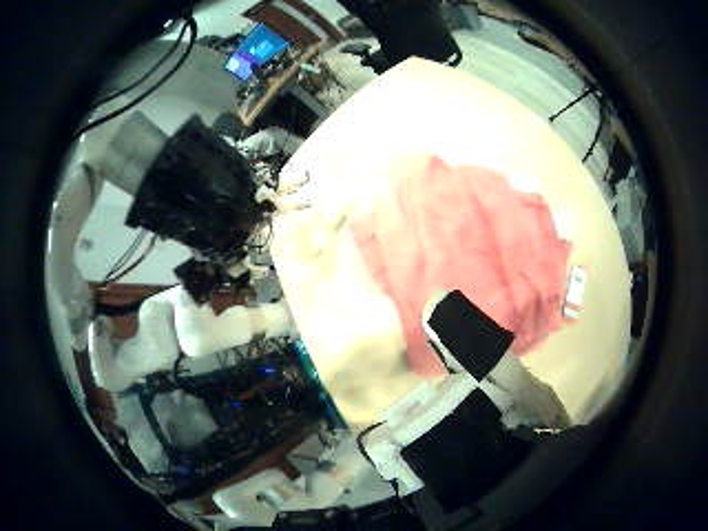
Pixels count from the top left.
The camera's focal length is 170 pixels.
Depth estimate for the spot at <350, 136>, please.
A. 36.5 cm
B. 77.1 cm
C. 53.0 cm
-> A. 36.5 cm
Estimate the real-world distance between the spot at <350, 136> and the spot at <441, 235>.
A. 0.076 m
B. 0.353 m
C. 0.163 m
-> B. 0.353 m
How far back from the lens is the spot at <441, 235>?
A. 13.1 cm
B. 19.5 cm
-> B. 19.5 cm
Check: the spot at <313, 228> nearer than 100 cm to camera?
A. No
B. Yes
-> B. Yes
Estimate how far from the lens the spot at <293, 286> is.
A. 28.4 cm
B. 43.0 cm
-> B. 43.0 cm
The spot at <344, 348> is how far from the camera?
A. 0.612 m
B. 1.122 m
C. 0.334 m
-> C. 0.334 m
